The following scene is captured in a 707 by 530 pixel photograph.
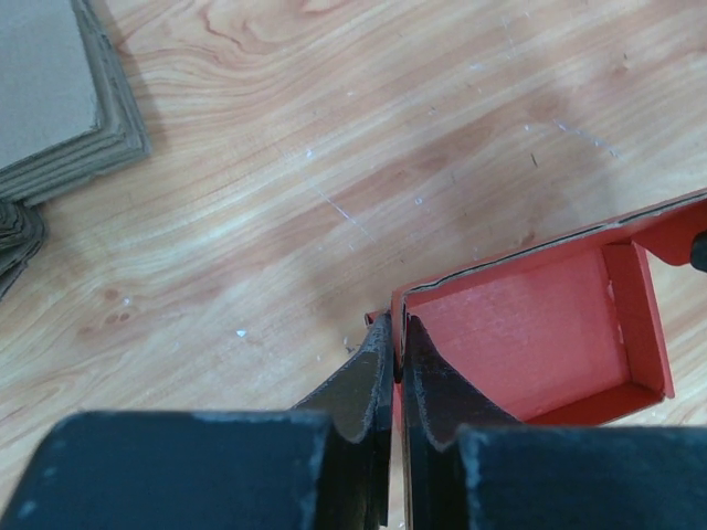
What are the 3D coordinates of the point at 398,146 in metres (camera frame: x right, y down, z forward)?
(0.022, -0.058, 0.233)

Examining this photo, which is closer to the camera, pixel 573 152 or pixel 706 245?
pixel 706 245

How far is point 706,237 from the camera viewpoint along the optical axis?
0.133 m

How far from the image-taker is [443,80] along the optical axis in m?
0.235

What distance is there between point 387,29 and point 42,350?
215 millimetres

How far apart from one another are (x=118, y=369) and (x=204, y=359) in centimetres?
3.7

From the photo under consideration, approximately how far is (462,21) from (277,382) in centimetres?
19.9

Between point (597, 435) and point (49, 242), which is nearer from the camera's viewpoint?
point (597, 435)

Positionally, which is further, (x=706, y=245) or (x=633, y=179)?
(x=633, y=179)

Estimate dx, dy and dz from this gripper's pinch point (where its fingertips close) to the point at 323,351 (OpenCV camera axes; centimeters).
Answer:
(-2.8, 2.2, 7.9)

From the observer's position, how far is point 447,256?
0.233 metres

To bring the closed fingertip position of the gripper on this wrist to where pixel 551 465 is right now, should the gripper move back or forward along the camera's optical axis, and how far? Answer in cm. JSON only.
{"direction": "back", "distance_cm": 11.8}

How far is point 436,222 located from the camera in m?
0.233

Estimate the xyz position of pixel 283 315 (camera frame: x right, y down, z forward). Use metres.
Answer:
(-0.032, 0.023, 0.227)

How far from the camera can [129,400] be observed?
22.1 cm

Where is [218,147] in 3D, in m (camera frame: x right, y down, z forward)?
(-0.061, -0.054, 0.227)

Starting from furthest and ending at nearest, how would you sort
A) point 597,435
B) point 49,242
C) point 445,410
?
point 49,242 → point 445,410 → point 597,435

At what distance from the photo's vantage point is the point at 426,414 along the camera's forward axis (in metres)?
0.075

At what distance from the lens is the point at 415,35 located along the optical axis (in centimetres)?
23.5

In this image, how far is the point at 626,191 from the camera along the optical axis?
24.0 cm

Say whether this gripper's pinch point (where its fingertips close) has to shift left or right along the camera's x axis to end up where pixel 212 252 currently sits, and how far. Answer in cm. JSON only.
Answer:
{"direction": "left", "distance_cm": 7.8}

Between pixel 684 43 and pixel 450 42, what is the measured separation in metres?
0.135

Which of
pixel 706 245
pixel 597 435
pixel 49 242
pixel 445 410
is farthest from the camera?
pixel 49 242

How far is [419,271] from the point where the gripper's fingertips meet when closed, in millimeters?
86

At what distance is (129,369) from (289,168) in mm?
115

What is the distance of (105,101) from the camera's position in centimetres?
18.7

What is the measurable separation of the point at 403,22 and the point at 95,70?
13.8 centimetres
